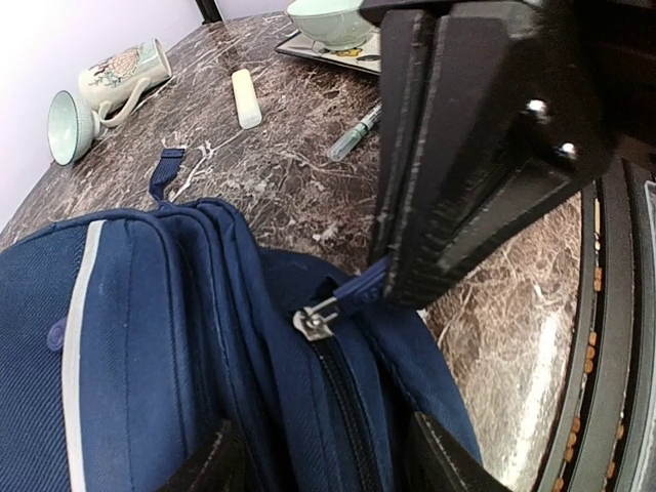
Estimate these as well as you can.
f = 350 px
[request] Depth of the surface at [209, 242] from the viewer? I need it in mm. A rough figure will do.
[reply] 136
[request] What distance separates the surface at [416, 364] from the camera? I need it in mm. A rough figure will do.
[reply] 104
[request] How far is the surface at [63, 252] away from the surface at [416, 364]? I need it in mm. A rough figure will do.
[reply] 168
